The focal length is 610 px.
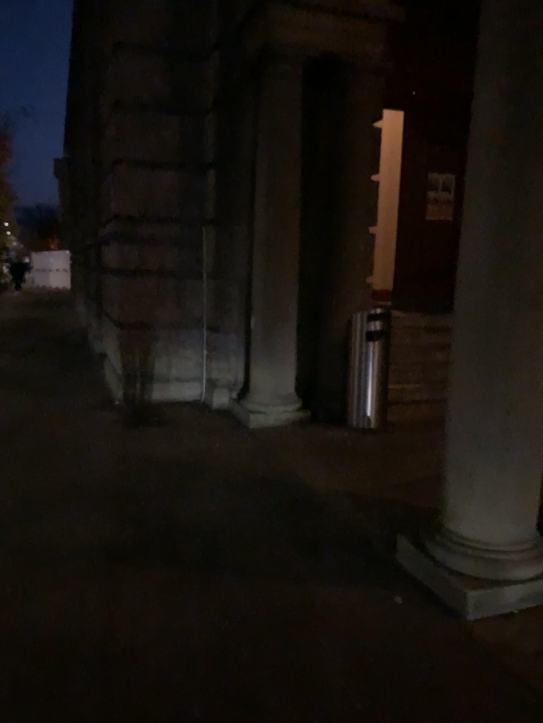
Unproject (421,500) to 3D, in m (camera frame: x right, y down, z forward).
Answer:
(0.92, 0.89, 3.69)

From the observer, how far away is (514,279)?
239 cm

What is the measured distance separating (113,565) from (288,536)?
887 millimetres

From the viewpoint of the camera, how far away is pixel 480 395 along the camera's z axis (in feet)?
8.38

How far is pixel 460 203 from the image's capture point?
2.57 meters

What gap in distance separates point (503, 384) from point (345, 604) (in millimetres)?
1126

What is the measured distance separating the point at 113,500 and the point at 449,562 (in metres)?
1.95

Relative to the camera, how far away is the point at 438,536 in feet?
8.98

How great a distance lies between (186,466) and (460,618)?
225 cm

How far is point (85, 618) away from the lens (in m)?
2.40

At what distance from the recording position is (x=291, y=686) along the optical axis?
2.05m

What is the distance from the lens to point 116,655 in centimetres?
219

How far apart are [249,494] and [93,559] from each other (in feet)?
3.64

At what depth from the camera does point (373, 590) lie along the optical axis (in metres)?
2.65

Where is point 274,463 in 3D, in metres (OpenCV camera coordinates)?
(0.03, 0.78, 4.32)

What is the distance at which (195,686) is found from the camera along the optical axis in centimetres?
204

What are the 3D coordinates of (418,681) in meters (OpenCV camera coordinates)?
(0.51, 1.12, 2.08)
